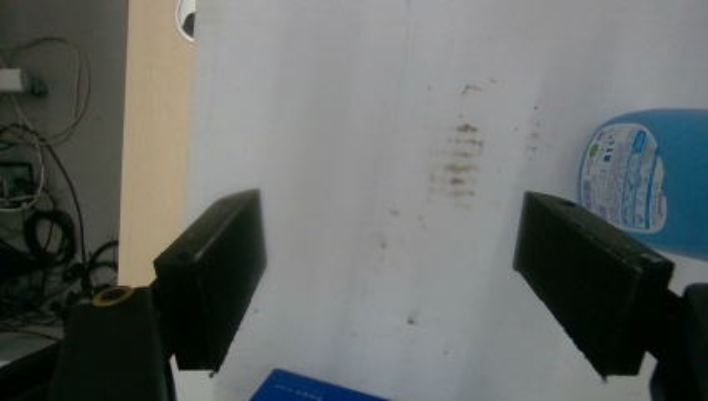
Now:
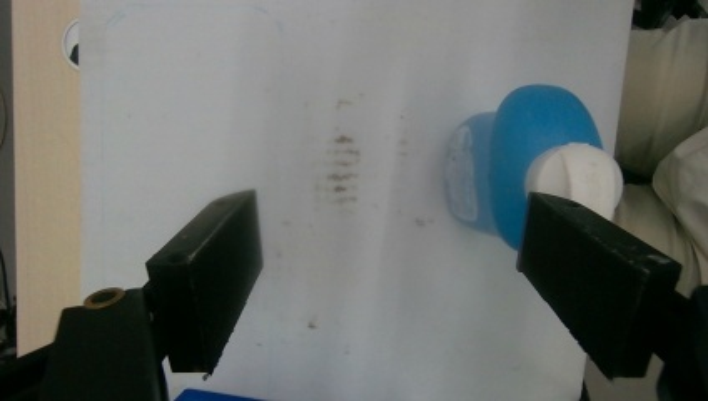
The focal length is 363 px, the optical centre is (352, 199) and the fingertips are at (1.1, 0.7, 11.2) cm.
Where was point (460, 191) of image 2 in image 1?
[615, 196]
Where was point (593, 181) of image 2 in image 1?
out of view
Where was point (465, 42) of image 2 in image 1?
[621, 27]
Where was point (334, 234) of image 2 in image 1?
[446, 229]
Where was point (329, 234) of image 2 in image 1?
[440, 229]
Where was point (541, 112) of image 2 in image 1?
out of view
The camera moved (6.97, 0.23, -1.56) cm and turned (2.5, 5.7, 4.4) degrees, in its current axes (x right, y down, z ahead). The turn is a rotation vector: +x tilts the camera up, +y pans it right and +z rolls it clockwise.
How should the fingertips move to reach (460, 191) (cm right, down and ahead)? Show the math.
Same point in image 1: (615, 196)
Lens distortion: small
Without the rotation = (615, 196) rotated by (-2.5, -5.7, -4.4) degrees = (563, 194)
Shift in x = 563 − 460 = 103 px
Pixels from centre = 563 − 352 = 211 px
Depth = (focal length × move right − pixels from centre × move ahead) / shift = (363 × 6.97 − 211 × (-1.56)) / 103 = (2530.11 − (-329.16)) / 103 = 2859.27 / 103 = 27.8 cm
Right of the camera = (x − centre x) × depth / focal length = (460 − 352) × 27.8 / 363 = 8.3 cm
Down from the camera = (y − centre y) × depth / focal length = (191 − 199) × 27.8 / 363 = -0.6 cm
Offset = (right, down, depth) − fingertips = (8.3, -0.6, 27.8) − (1.1, 0.7, 11.2) = (7.2, -1.3, 16.6) cm
Is that point where the fingertips would close? no
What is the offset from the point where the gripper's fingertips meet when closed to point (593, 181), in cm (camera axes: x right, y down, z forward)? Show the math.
Same point in image 1: out of view, so can't triangulate
Depth by eye ≈ 13.2 cm
Right of the camera = (x − centre x) × depth / focal length = (593 − 352) × 13.2 / 363 = 8.8 cm
Down from the camera = (y − centre y) × depth / focal length = (181 − 199) × 13.2 / 363 = -0.7 cm
Offset = (right, down, depth) − fingertips = (8.8, -0.7, 13.2) − (1.1, 0.7, 11.2) = (7.7, -1.4, 2.0) cm
Is that point where the fingertips would close? no
